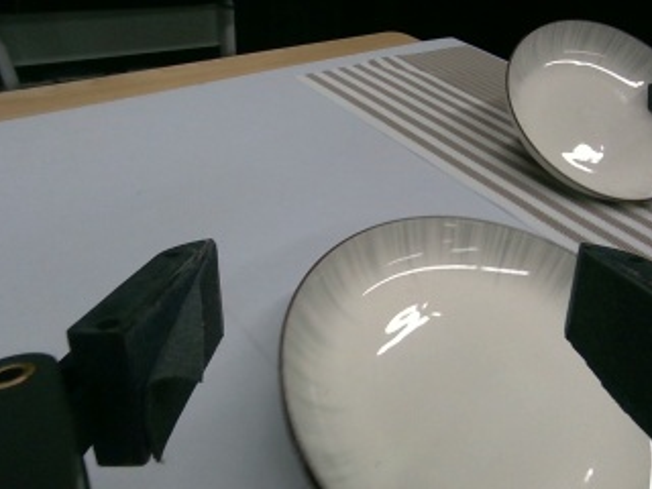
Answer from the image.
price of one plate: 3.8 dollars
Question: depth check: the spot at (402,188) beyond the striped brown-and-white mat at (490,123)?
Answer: nope

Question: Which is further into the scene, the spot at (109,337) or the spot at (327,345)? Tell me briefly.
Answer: The spot at (327,345).

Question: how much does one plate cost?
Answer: one plate costs 3.8 dollars.

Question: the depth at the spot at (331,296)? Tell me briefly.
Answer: I'd say 8.1 inches.

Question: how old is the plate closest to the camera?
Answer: can't tell from the photo

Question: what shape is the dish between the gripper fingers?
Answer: round

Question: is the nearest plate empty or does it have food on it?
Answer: it's empty, with just some light reflecting off it.

